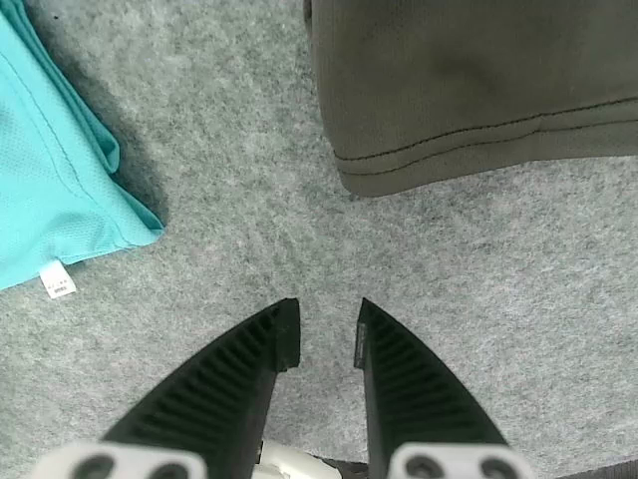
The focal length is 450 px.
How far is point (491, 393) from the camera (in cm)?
23.6
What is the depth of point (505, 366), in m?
0.227
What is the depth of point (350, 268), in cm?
20.1
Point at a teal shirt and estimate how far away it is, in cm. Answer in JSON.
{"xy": [65, 212], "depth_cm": 18.9}
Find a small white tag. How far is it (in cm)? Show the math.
Pixel: (58, 283)
Endpoints: (47, 265), (65, 294)
Apparent span = sqrt((65 - 47)**2 + (294 - 265)**2) = 34 px
Physical span ~ 1.5 cm
Depth = focal length * physical span / apparent span = 450 * 1.5 / 34 = 19.9 cm
